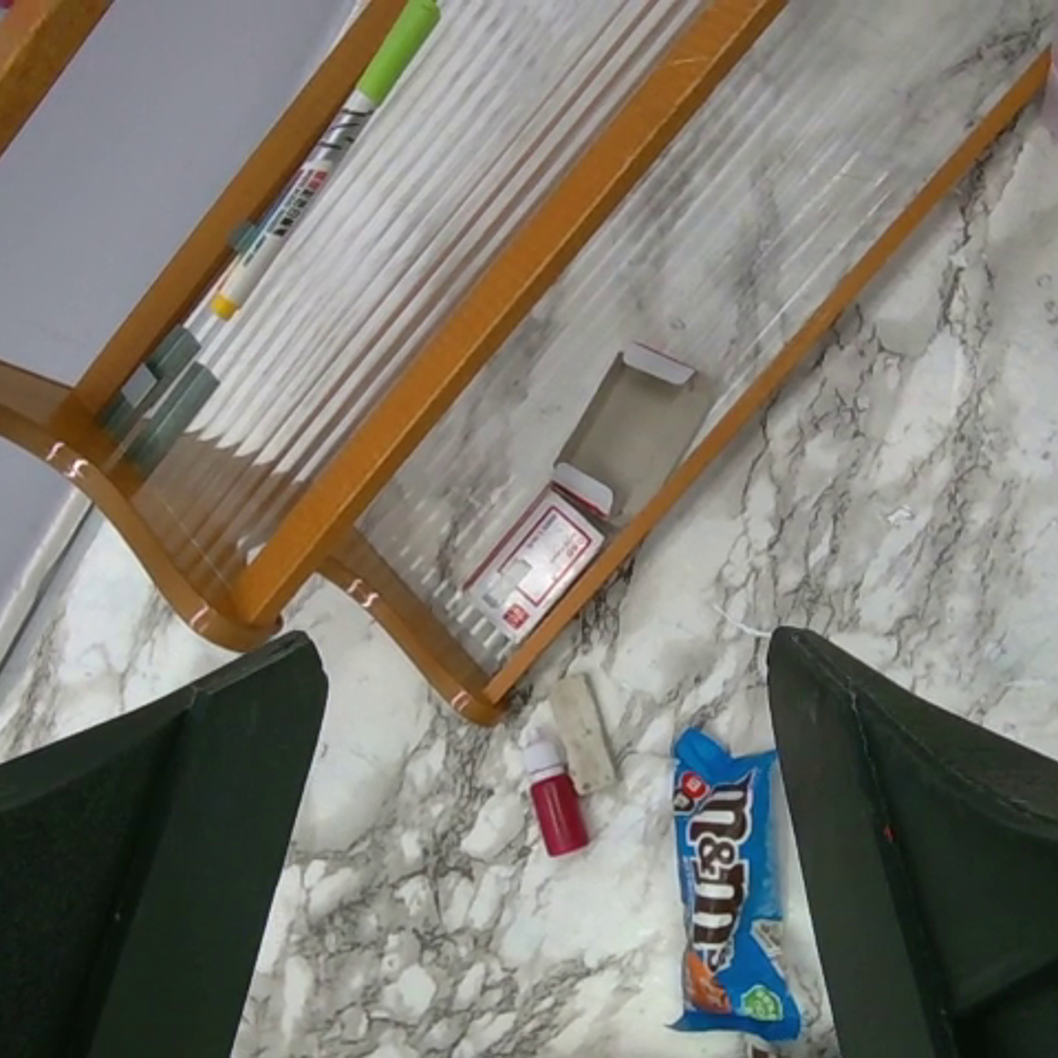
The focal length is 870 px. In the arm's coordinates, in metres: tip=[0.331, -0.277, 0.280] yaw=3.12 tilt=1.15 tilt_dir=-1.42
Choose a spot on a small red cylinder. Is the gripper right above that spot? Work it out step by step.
Small red cylinder: at (549, 783)
Spot straight below the gripper: (776, 709)
Error right in the picture ≈ -0.102 m
Error up in the picture ≈ -0.032 m
Picture right, in the arm's axes = (cos(yaw), sin(yaw)) = (cos(3.12), sin(3.12)) = (-1.000, 0.022)
Picture up, in the arm's axes = (-sin(yaw), cos(yaw)) = (-0.022, -1.000)
Move = error right · picture right + error up · picture up = -0.102 · (-1.000, 0.022) + (-0.032) · (-0.022, -1.000) = (0.103, 0.030) m
New position = tip + move = (0.331, -0.277) + (0.103, 0.030) = (0.434, -0.247) m
Length of the move = √(0.103² + 0.030²) = 0.107 m
Lined up (within 0.02 m)? 0.107 ≥ 0.02, so no
